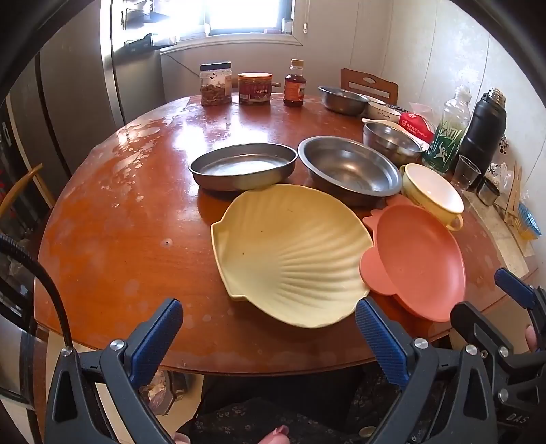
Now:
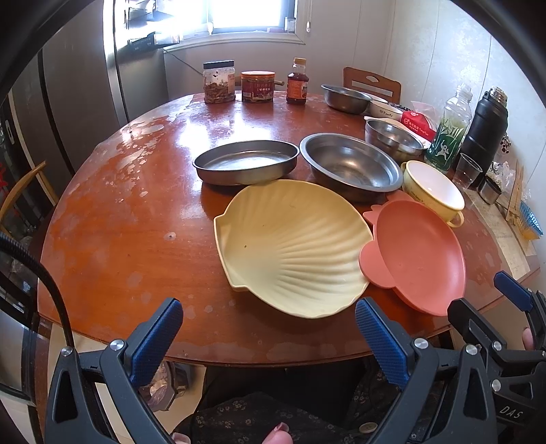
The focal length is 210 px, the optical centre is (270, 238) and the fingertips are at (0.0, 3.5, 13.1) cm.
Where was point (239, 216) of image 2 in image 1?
[237, 222]
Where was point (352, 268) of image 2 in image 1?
[352, 275]
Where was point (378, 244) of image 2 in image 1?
[378, 250]
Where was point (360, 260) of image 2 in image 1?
[360, 267]
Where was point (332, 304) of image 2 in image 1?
[333, 312]
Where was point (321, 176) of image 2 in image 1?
[320, 180]
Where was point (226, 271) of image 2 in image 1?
[223, 279]
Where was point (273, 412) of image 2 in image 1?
[273, 417]
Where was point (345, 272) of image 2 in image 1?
[345, 279]
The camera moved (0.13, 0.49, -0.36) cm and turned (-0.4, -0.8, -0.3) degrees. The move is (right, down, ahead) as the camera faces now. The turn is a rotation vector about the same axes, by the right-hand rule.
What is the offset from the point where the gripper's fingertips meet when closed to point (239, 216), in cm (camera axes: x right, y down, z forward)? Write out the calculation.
In image 1: (237, 222)
Lens distortion: small
Without the rotation = (237, 222) rotated by (0.4, 0.8, 0.3) degrees = (240, 220)
Parallax in y = 220 - 216 = 4 px, too small to triangulate
Depth: about 20.6 cm
Right of the camera = (x - centre x) * depth / focal length = (239 - 270) * 20.6 / 210 = -3.0 cm
Down from the camera = (y - centre y) * depth / focal length = (216 - 238) * 20.6 / 210 = -2.2 cm
From the fingertips = (right, down, depth) - fingertips = (-3.0, -2.2, 20.6) - (0.0, 3.5, 13.1) = (-3.0, -5.7, 7.5) cm
Between the fingers? no
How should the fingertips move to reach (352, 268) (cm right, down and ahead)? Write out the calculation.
In image 1: (352, 275)
Lens distortion: small
Without the rotation = (352, 275) rotated by (0.4, 0.8, 0.3) degrees = (355, 274)
Parallax in y = 274 - 268 = 6 px, too small to triangulate
Depth: about 17.3 cm
Right of the camera: about 7.1 cm
Down from the camera: about 2.7 cm
From the fingertips = (right, down, depth) - fingertips = (7.1, 2.7, 17.3) - (0.0, 3.5, 13.1) = (7.1, -0.8, 4.2) cm
Between the fingers? no
